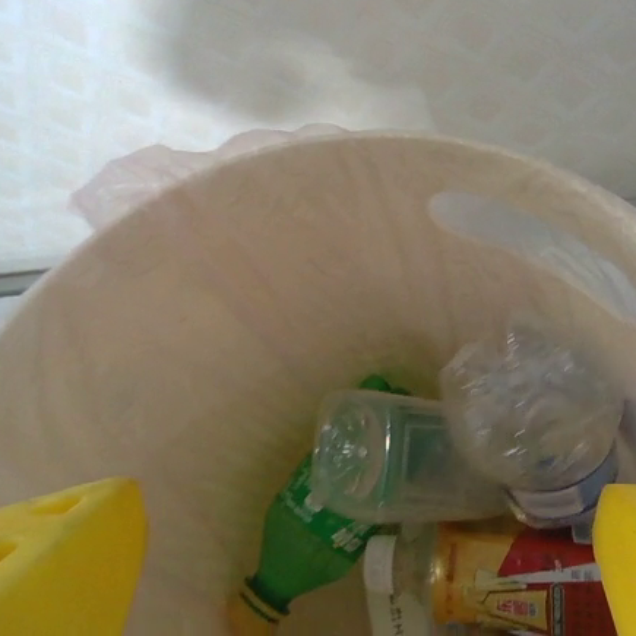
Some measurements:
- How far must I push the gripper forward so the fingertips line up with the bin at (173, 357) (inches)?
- 6.1 inches
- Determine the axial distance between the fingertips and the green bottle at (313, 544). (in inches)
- 6.4 inches
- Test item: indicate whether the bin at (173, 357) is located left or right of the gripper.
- left
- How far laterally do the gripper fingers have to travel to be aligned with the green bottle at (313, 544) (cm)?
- 3.2 centimeters to the left
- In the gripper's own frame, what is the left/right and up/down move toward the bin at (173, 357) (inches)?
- 3.6 inches to the left, then 2.6 inches down
